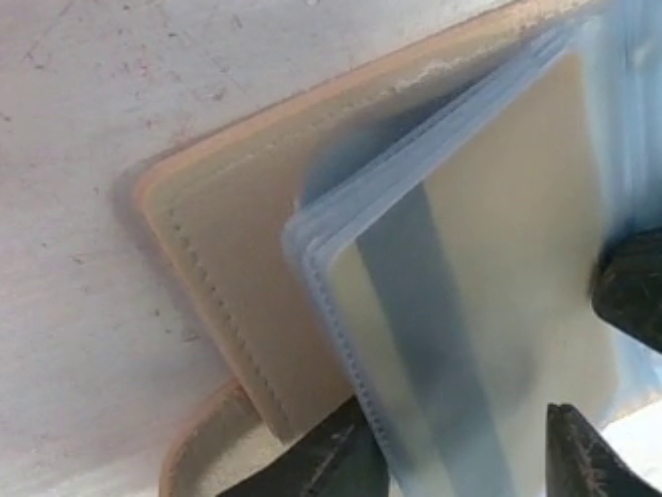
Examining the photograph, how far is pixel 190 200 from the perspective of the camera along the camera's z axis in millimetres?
128

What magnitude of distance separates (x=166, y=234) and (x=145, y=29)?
0.03 m

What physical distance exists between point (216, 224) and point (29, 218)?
0.02m

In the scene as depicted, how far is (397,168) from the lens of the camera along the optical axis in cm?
12.6

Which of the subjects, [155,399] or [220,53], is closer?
[220,53]

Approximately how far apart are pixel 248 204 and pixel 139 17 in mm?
30

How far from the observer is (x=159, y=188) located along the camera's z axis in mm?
126

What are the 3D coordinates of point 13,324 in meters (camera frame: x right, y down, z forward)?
(-0.043, 0.011, 0.130)

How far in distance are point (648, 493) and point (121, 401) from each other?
0.09 metres

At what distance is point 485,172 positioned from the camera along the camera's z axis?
0.13 metres

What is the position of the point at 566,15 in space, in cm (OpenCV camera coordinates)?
(3.6, -3.5, 13.1)

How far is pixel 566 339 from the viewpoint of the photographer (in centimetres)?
16.1

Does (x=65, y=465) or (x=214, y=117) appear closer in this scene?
(x=214, y=117)

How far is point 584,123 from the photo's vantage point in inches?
5.51

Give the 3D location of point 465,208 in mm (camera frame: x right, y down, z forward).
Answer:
(21, -6, 131)

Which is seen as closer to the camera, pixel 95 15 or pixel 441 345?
pixel 95 15

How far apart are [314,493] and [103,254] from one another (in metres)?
0.05

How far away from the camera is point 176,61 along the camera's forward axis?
11.7cm

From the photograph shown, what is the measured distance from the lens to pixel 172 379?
0.14m

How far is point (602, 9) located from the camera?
0.13m

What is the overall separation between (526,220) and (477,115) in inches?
0.87
